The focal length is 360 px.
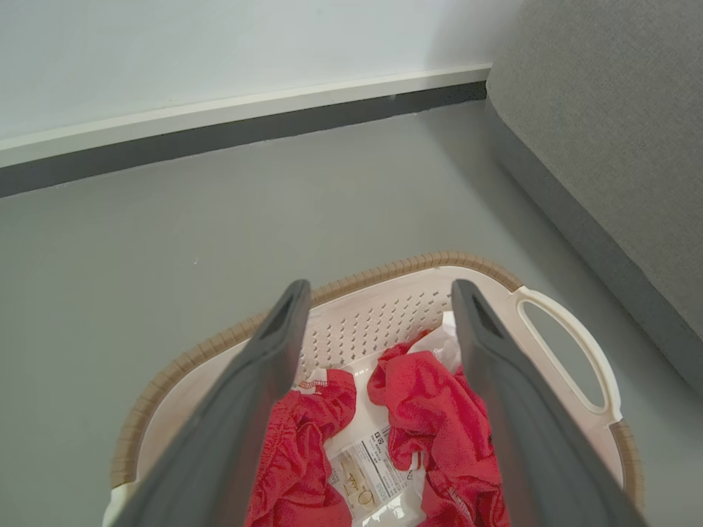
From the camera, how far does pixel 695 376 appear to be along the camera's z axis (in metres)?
0.333

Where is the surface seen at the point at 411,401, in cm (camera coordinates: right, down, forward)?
(5.1, 11.7, 29.0)

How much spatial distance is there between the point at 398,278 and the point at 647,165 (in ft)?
0.871

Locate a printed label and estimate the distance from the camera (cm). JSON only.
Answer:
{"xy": [363, 475], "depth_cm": 30.8}

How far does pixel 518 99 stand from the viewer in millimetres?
413

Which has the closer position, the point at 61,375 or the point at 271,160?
the point at 61,375

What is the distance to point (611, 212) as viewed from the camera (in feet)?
1.146

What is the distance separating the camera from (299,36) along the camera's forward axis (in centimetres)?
41.4

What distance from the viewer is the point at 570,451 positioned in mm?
56

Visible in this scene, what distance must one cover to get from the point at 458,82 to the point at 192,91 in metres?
0.385

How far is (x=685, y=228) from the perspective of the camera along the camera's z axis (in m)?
0.292

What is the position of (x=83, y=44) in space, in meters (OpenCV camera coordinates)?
(-0.247, -0.202, 0.336)

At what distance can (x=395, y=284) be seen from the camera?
0.901 feet

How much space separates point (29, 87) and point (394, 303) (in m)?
0.397

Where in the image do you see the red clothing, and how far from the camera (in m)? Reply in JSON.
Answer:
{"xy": [421, 410], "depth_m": 0.284}

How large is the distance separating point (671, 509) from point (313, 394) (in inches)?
15.60

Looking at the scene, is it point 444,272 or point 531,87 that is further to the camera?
point 531,87

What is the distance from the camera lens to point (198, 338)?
35.2 centimetres

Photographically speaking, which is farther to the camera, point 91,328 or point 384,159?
point 384,159
